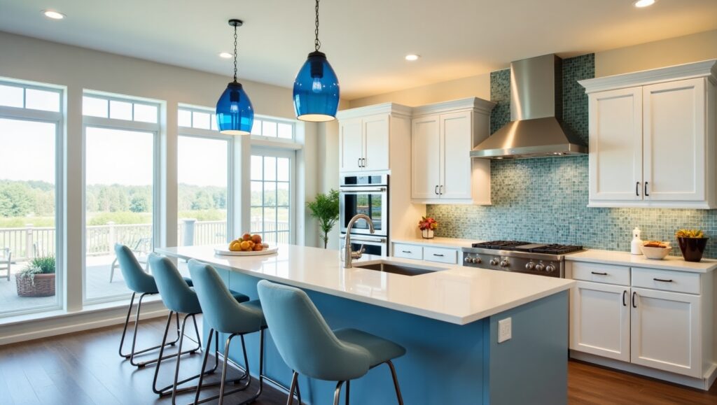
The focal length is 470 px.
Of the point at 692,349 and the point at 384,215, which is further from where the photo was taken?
the point at 384,215

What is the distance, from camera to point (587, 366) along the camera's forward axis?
3.77 meters

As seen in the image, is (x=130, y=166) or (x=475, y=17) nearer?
(x=475, y=17)

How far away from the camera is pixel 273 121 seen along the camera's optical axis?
20.3ft

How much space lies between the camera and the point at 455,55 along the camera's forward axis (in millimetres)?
4539

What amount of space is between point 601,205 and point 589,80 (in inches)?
42.0

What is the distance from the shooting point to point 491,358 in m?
1.94

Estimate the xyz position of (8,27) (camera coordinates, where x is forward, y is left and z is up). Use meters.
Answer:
(3.94, 2.95, 1.48)

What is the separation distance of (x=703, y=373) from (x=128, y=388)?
397cm

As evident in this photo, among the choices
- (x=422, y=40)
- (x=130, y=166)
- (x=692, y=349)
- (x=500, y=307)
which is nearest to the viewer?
(x=500, y=307)

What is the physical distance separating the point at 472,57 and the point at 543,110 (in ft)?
2.80

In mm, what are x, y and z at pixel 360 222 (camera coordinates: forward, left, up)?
(5477, -21, -238)

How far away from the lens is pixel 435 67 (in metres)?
4.96

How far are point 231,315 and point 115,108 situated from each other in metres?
3.38

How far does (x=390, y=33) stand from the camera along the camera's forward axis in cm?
397

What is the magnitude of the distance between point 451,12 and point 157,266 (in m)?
2.75

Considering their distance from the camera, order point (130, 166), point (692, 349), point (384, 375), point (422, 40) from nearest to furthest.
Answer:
point (384, 375) → point (692, 349) → point (422, 40) → point (130, 166)

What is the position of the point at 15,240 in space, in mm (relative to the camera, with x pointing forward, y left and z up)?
(4309, 3165, -356)

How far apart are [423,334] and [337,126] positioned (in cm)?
461

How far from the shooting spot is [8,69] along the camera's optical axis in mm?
4070

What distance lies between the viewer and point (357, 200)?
218 inches

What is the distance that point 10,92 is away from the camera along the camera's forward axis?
13.9ft

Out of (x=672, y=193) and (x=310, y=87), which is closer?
(x=310, y=87)
